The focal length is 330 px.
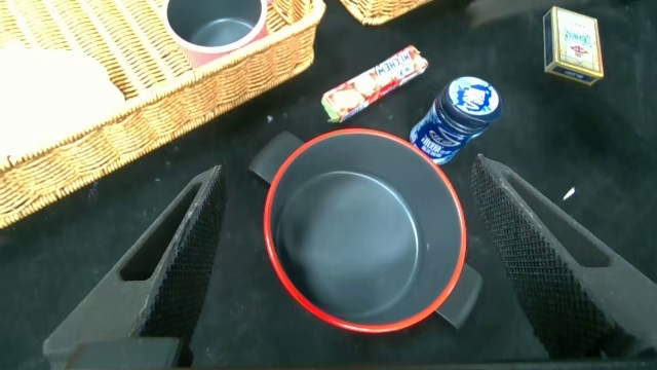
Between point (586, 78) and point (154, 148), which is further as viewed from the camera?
point (586, 78)

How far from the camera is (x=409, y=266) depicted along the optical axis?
0.292 m

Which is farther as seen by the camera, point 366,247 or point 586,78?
point 586,78

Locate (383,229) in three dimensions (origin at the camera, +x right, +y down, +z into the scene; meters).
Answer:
(0.055, 0.041, 0.300)

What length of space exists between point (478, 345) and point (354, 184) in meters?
0.172

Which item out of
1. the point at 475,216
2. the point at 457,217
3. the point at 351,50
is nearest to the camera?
the point at 457,217

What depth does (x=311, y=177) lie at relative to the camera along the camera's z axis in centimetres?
29.8

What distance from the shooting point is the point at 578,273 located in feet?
0.244

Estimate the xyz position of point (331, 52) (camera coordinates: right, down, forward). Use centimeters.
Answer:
(1.0, -14.4, 36.5)

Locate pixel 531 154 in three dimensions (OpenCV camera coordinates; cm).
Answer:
(22.8, -3.2, 35.9)

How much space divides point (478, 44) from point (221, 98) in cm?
31.9

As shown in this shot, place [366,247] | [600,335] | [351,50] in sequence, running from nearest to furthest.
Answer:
1. [600,335]
2. [366,247]
3. [351,50]

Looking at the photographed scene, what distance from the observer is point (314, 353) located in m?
0.258

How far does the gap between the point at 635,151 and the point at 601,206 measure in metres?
0.096

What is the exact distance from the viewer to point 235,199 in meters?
0.293

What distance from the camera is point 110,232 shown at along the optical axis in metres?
0.268

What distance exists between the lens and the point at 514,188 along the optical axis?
0.100 metres

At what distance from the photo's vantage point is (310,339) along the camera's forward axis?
261 mm

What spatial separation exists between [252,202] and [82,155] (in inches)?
5.24

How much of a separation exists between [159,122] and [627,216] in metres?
0.471

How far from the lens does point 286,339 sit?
0.259 metres

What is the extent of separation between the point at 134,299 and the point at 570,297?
0.094 meters

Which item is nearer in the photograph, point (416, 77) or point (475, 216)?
point (475, 216)
